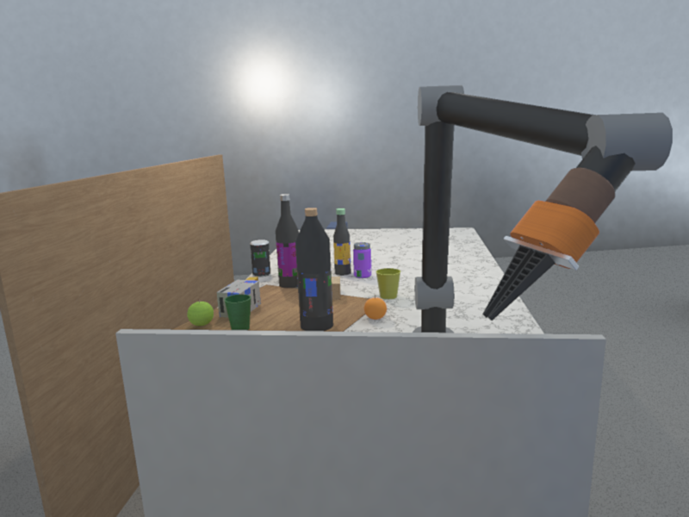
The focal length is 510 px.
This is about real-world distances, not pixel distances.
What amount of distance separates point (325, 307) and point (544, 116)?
2.370 feet

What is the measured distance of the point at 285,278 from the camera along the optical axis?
166.2cm

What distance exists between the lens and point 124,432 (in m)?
1.660

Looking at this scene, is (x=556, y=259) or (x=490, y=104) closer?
(x=556, y=259)

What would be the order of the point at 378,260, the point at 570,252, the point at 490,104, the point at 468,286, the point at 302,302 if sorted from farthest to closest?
the point at 378,260 > the point at 468,286 > the point at 302,302 > the point at 490,104 > the point at 570,252

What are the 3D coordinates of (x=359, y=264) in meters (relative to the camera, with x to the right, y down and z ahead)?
(0.051, 0.022, 1.741)

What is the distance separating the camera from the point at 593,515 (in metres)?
1.547

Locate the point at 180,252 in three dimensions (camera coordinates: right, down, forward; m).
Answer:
(-0.669, -0.026, 2.083)

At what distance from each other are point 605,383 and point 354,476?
173.4cm

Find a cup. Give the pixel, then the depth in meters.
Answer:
(388,283), 1.516 meters

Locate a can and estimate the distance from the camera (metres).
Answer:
(260, 258), 1.795 metres

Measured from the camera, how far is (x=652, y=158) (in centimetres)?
65.0

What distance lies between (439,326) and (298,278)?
14.67 inches

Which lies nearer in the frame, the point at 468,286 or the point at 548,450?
the point at 548,450

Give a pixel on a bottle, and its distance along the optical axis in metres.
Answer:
[286,246], 1.633 metres

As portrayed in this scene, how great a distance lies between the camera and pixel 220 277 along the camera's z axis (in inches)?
100.12

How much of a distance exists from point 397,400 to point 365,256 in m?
0.808

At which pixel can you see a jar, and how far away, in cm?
(362, 260), 173.5 cm

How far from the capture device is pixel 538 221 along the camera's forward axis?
25.90 inches

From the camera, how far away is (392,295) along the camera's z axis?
5.034 ft

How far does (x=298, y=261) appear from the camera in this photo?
127.9cm
